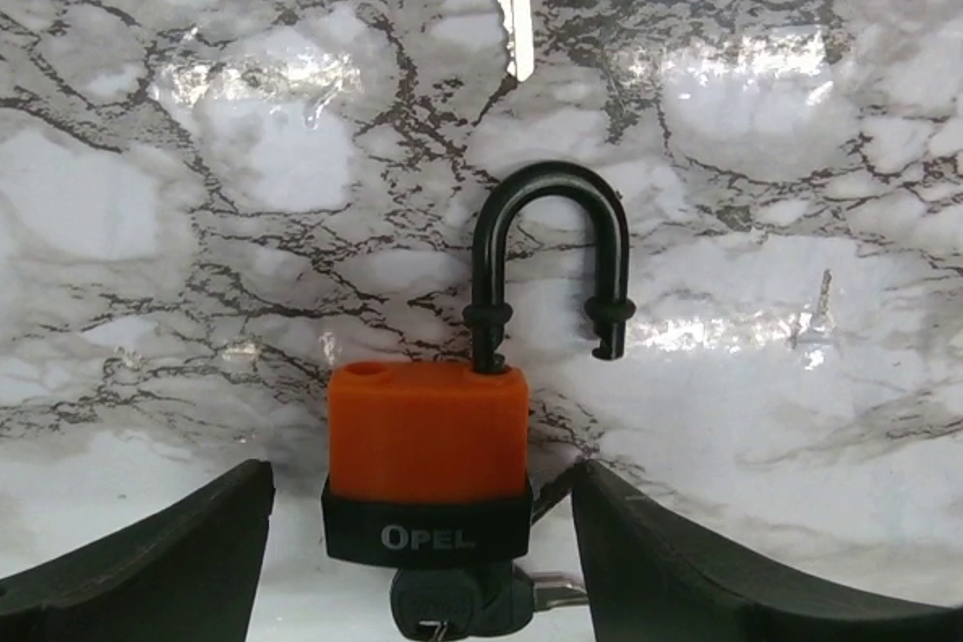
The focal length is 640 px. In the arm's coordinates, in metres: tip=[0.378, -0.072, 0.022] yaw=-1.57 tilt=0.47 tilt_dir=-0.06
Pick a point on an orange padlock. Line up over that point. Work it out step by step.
Orange padlock: pixel (428, 488)
Where the gripper would land: (421, 472)
Error right in the image ≈ 0.002 m
Error up in the image ≈ 0.006 m, ignoring height (the point only appears below the landing spot because of the viewpoint)
Image right, in the arm's axes = (cos(yaw), sin(yaw)) = (cos(-1.57), sin(-1.57)) = (0.001, -1.000)
Image up, in the arm's axes = (-sin(yaw), cos(yaw)) = (1.000, 0.001)
Move = error right × image right + error up × image up = 0.002 × (0.001, -1.000) + 0.006 × (1.000, 0.001) = (0.006, -0.002) m
Goal = tip + move = (0.378, -0.072) + (0.006, -0.002) = (0.384, -0.074) m
Length of the move = √(0.006² + (-0.002)²) = 0.006 m
Lined up before the move (within 0.02 m)? 0.006 < 0.02, so yes
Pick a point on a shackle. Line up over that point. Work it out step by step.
Shackle: pixel (553, 177)
Where the gripper would land: (421, 472)
Error right in the image ≈ 0.028 m
Error up in the image ≈ 0.066 m
Image right, in the arm's axes = (cos(yaw), sin(yaw)) = (cos(-1.57), sin(-1.57)) = (0.001, -1.000)
Image up, in the arm's axes = (-sin(yaw), cos(yaw)) = (1.000, 0.001)
Move = error right × image right + error up × image up = 0.028 × (0.001, -1.000) + 0.066 × (1.000, 0.001) = (0.066, -0.028) m
Goal = tip + move = (0.378, -0.072) + (0.066, -0.028) = (0.444, -0.100) m
Length of the move = √(0.066² + (-0.028)²) = 0.072 m
Lined up before the move (within 0.02 m)? 0.072 ≥ 0.02, so no
